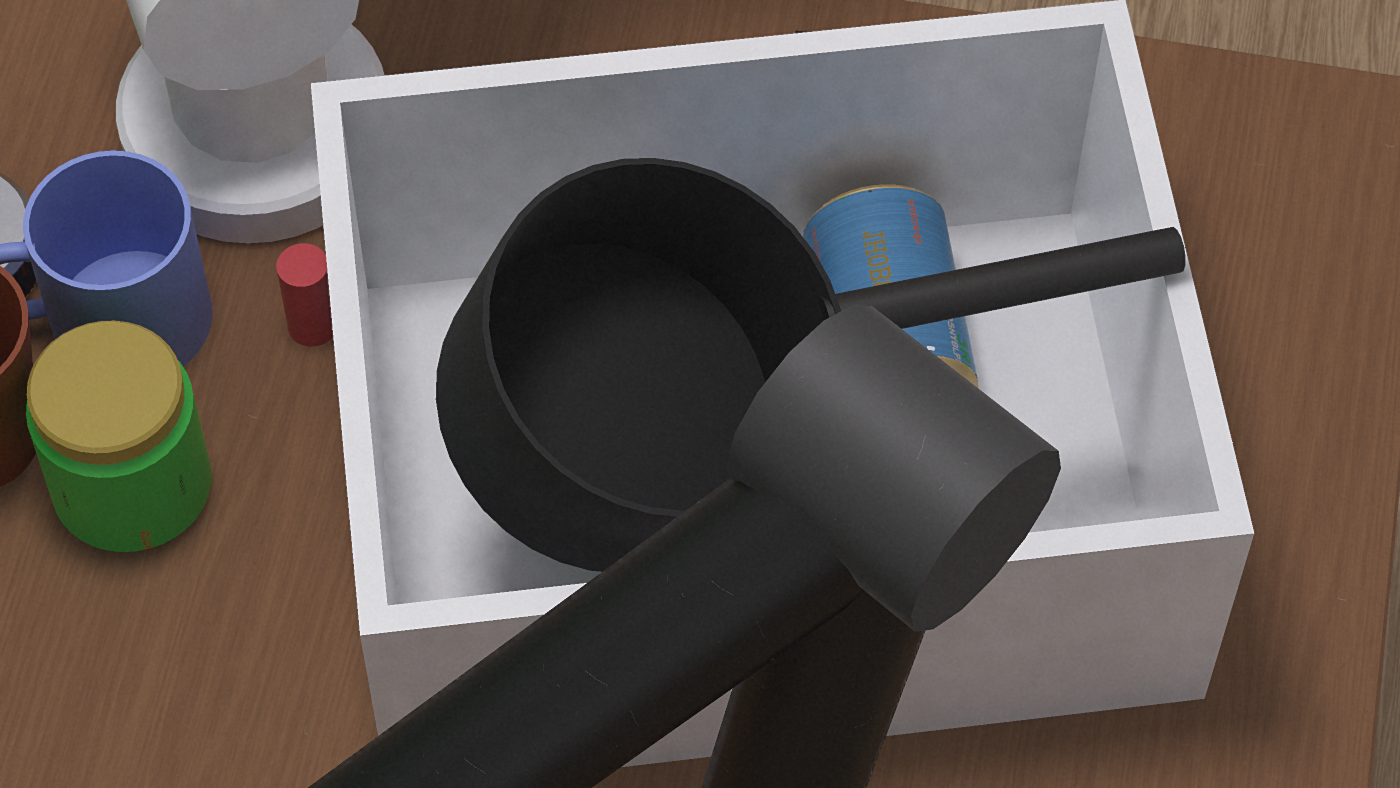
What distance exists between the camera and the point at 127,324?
1.67 metres

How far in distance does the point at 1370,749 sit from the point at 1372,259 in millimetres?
285

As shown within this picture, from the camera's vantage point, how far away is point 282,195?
1788mm

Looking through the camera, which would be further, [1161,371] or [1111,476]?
[1111,476]

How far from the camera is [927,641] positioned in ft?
5.20

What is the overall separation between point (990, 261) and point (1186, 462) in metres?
0.24

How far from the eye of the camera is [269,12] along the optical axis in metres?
1.67

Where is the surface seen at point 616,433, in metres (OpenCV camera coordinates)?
(-0.039, 0.018, 1.601)

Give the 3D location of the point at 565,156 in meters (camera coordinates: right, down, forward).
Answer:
(-0.067, -0.119, 1.716)

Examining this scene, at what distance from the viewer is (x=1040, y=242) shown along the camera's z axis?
1.81 m

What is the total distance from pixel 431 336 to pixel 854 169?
0.23 metres

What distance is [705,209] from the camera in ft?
5.20

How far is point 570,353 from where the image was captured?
5.274ft

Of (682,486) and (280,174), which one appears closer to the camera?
(682,486)

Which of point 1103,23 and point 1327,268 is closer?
point 1103,23

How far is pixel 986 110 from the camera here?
173.0cm

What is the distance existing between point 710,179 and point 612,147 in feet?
0.54
